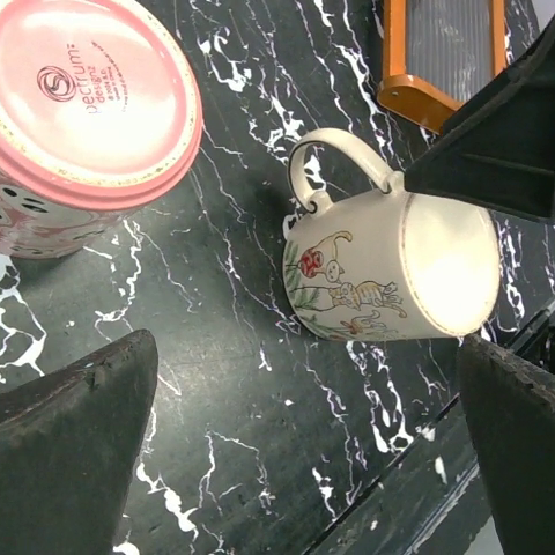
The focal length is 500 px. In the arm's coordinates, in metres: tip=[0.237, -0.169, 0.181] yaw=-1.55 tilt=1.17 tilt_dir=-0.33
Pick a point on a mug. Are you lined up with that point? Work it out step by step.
Mug: pixel (392, 251)
Going straight down, the gripper lands at: (113, 352)
Offset right in the picture ~ 0.110 m
Offset up in the picture ~ 0.056 m
Picture right, in the arm's axes = (cos(yaw), sin(yaw)) = (cos(-1.55), sin(-1.55)) = (0.021, -1.000)
Picture up, in the arm's axes = (-sin(yaw), cos(yaw)) = (1.000, 0.021)
Move = offset right * picture right + offset up * picture up = 0.110 * (0.021, -1.000) + 0.056 * (1.000, 0.021) = (0.058, -0.109) m
Goal = tip + move = (0.237, -0.169) + (0.058, -0.109) = (0.295, -0.278) m
Length of the move = sqrt(0.058**2 + (-0.109)**2) = 0.123 m
Lined up (within 0.02 m)? 0.123 >= 0.02, so no
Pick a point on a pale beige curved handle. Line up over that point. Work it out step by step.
Pale beige curved handle: pixel (313, 199)
Going straight down, the gripper lands at: (113, 352)
Offset right in the picture ~ 0.115 m
Offset up in the picture ~ 0.105 m
Picture right, in the arm's axes = (cos(yaw), sin(yaw)) = (cos(-1.55), sin(-1.55)) = (0.021, -1.000)
Picture up, in the arm's axes = (-sin(yaw), cos(yaw)) = (1.000, 0.021)
Move = offset right * picture right + offset up * picture up = 0.115 * (0.021, -1.000) + 0.105 * (1.000, 0.021) = (0.107, -0.113) m
Goal = tip + move = (0.237, -0.169) + (0.107, -0.113) = (0.344, -0.282) m
Length of the move = sqrt(0.107**2 + (-0.113)**2) = 0.156 m
Lined up before moving (within 0.02 m)? 0.156 >= 0.02, so no
